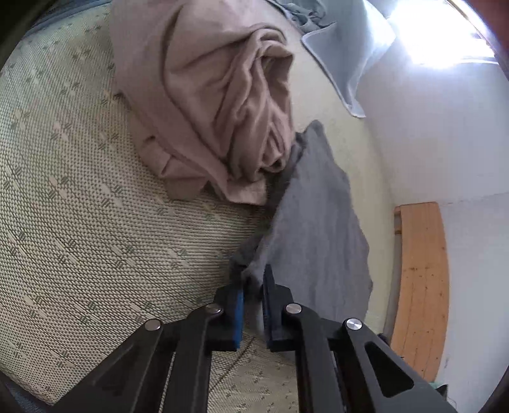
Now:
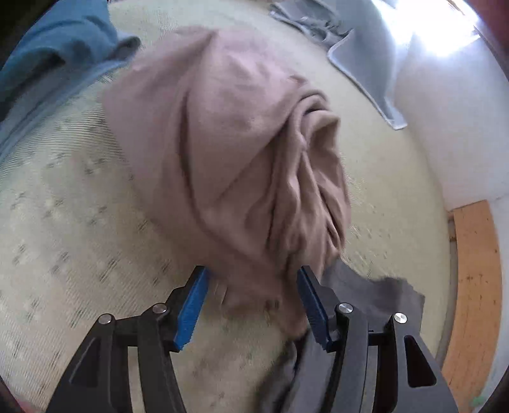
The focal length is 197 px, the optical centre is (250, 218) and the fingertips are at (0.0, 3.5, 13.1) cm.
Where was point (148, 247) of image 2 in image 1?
[103, 119]
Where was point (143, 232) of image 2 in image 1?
[104, 106]
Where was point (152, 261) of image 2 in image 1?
[103, 130]
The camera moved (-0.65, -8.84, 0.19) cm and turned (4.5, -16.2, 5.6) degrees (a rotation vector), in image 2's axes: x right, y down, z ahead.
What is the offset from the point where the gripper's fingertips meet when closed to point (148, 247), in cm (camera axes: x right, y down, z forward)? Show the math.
Same point in image 1: (103, 119)
Lens distortion: too large to triangulate
Depth ≈ 14.7 cm
Right of the camera ≈ -8.6 cm
Down from the camera ≈ 2.4 cm
Offset = (right, down, depth) − fingertips = (-8.6, 2.4, 14.7) − (0.0, 3.5, 13.1) = (-8.6, -1.1, 1.6) cm
If I closed now, would that point be between the fingertips? no
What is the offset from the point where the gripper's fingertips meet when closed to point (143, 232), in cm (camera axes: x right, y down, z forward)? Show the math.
Same point in image 1: (104, 106)
Lens distortion: too large to triangulate
Depth ≈ 14.8 cm
Right of the camera ≈ -9.0 cm
Down from the camera ≈ 1.1 cm
Offset = (right, down, depth) − fingertips = (-9.0, 1.1, 14.8) − (0.0, 3.5, 13.1) = (-9.0, -2.4, 1.7) cm
If I closed now, would that point be between the fingertips? no
